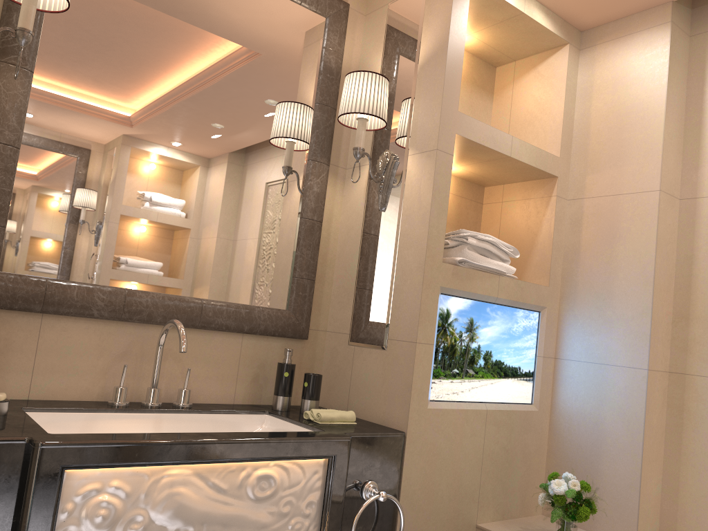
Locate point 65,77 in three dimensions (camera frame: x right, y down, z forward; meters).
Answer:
(-0.83, -0.54, 1.77)

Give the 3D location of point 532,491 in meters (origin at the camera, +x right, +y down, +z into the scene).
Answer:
(0.68, 0.86, 2.33)

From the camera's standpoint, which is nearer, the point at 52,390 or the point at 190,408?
the point at 52,390

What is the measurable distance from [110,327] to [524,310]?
1470 mm

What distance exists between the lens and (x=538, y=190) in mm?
2515

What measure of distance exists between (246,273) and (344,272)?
0.39 m

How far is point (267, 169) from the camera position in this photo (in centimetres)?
218

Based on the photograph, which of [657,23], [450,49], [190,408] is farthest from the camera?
[657,23]

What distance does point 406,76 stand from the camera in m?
2.20

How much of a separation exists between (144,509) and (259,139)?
1.26 m

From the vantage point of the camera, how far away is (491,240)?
218cm

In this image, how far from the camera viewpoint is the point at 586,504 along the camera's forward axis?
199 cm

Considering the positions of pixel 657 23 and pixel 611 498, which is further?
pixel 657 23

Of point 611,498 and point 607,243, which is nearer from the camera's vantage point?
point 611,498

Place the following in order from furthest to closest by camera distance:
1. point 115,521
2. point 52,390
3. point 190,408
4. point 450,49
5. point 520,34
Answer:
point 520,34
point 450,49
point 190,408
point 52,390
point 115,521

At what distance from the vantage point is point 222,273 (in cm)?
206

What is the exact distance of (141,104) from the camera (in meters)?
1.90

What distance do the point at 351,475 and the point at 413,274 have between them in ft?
2.17

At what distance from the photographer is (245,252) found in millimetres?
2119

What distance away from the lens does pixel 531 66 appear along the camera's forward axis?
8.68 ft

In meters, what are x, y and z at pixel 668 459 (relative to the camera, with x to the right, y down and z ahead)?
(1.12, 0.69, 2.17)

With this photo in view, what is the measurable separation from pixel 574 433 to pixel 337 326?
0.98 meters

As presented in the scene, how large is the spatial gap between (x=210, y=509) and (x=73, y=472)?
1.14 ft
